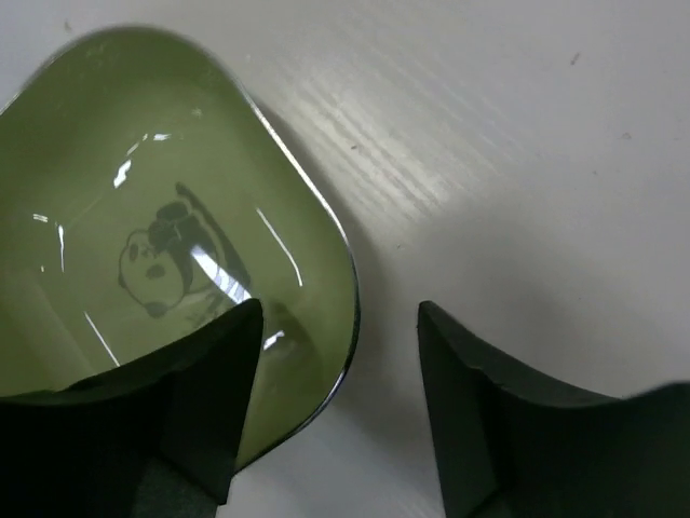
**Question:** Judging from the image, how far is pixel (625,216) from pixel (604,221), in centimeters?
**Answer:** approximately 0.7 centimeters

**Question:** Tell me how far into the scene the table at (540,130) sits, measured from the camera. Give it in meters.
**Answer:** approximately 0.138 meters

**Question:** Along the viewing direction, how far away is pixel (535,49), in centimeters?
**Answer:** approximately 13.7 centimeters

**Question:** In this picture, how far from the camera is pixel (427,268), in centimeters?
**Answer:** approximately 14.8 centimeters

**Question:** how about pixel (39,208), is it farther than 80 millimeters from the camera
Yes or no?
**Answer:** yes

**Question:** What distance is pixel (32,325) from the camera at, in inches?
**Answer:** approximately 6.9 inches

